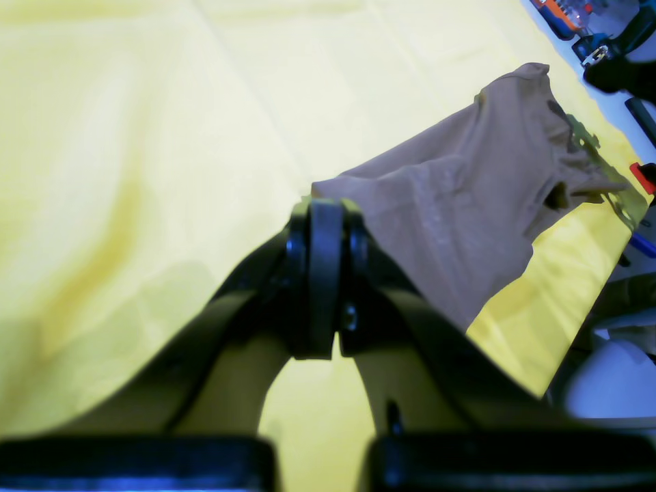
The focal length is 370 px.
far object the surface at x=622, y=326 vs the surface at x=538, y=144	The surface at x=622, y=326
camera range to the surface at x=415, y=29	41 cm
the surface at x=261, y=55 observed depth	28 cm
the surface at x=486, y=223 range from camera	34 cm
nearer the camera, the surface at x=648, y=160 or the surface at x=255, y=112	The surface at x=255, y=112
